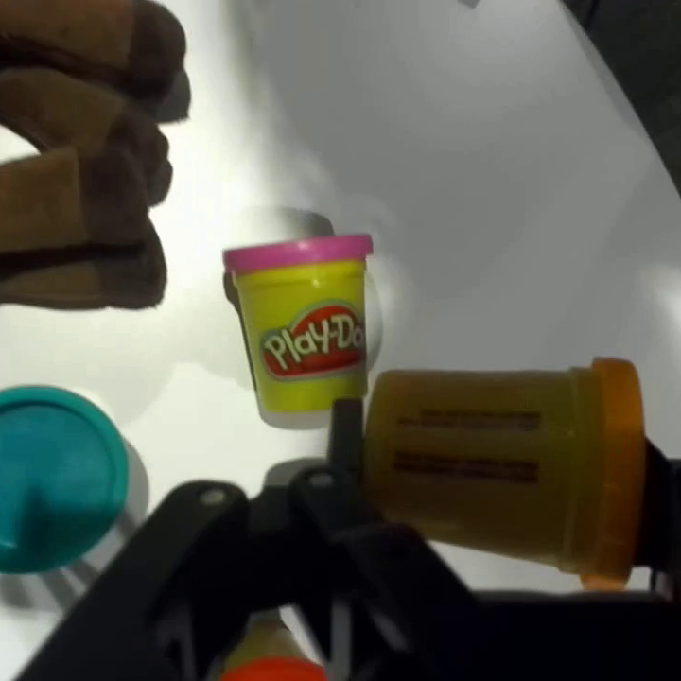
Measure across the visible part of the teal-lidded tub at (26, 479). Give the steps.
Real size ≈ 5.0 cm
Opposite edges: (26, 386), (26, 573)
Size in the image = 573 - 386 = 187 px
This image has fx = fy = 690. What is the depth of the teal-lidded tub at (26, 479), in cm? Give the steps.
Distance from the camera = focal length * real size / size in the image = 690 * 5.0 / 187 = 18.4 cm
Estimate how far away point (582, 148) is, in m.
0.286
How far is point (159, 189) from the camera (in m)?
0.246
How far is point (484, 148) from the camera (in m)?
0.276
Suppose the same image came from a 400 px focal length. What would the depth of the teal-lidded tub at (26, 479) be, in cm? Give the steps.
Distance from the camera = focal length * real size / size in the image = 400 * 5.0 / 187 = 10.7 cm
